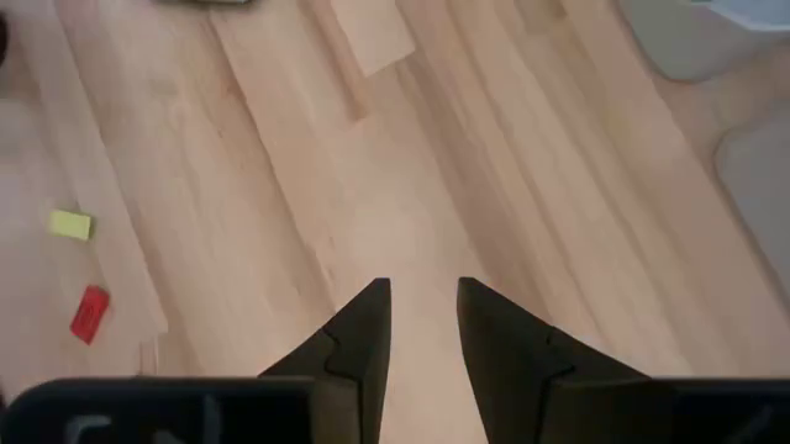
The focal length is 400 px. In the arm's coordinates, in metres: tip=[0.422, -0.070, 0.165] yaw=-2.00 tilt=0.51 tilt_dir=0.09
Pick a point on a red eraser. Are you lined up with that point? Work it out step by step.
Red eraser: pixel (94, 304)
Going straight down, the gripper lands at: (474, 271)
Error right in the picture ≈ -0.319 m
Error up in the picture ≈ -0.031 m
Picture right, in the arm's axes = (cos(yaw), sin(yaw)) = (cos(-2.00), sin(-2.00)) = (-0.416, -0.909)
Picture up, in the arm's axes = (-sin(yaw), cos(yaw)) = (0.909, -0.416)
Move = error right * picture right + error up * picture up = -0.319 * (-0.416, -0.909) + (-0.031) * (0.909, -0.416) = (0.105, 0.303) m
Target = tip + move = (0.422, -0.070) + (0.105, 0.303) = (0.527, 0.233) m
Length of the move = sqrt(0.105^2 + 0.303^2) = 0.321 m
Lined up (within 0.02 m)? 0.321 >= 0.02, so no
